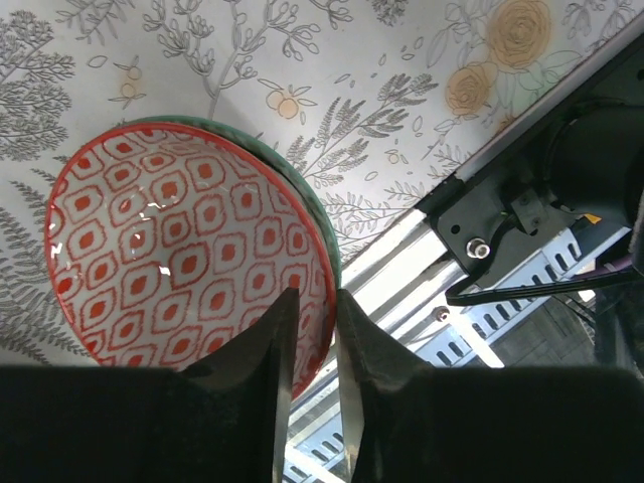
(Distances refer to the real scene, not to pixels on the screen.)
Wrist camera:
[request] Distance from the spot at (175, 65) to the spot at (58, 37)? Reply in plain English.
[reply] A string stretched from the spot at (58, 37) to the spot at (175, 65) would measure 5.2cm.
[request] Need depth of the spot at (54, 65) from the camera. Reply in plain English.
[reply] Measured from the camera, the spot at (54, 65) is 18.3cm away.
[request] Measure how far the spot at (126, 70) and the spot at (386, 113) are from each other. Reply in plain English.
[reply] In the real scene, the spot at (126, 70) and the spot at (386, 113) are separated by 13.6cm, point to point.
[request] How far away does the spot at (175, 65) sit from the point where this was shot? Reply in plain English.
[reply] Seen from the camera, the spot at (175, 65) lies at a depth of 19.2cm.
